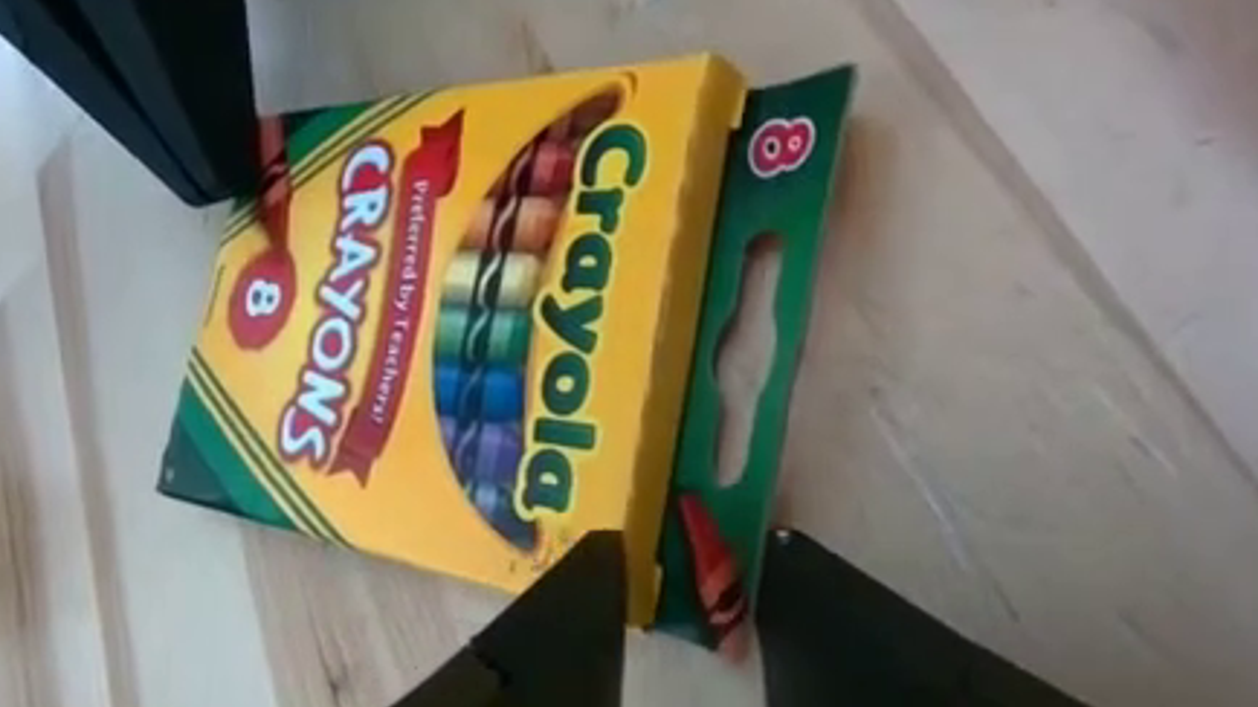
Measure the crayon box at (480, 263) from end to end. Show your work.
Actual size ≈ 6.9 cm
Opposite edges: (403, 559), (528, 80)
Size in the image = sqrt((528 - 403)^2 + (559 - 80)^2) = 495 px
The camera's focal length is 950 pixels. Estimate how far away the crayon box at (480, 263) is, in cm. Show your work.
Distance from the camera = focal length * actual size / size in the image = 950 * 6.9 / 495 = 13.2 cm
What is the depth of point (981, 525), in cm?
9.4
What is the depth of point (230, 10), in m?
0.16
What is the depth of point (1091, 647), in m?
0.09
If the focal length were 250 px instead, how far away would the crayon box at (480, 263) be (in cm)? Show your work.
Distance from the camera = focal length * actual size / size in the image = 250 * 6.9 / 495 = 3.5 cm
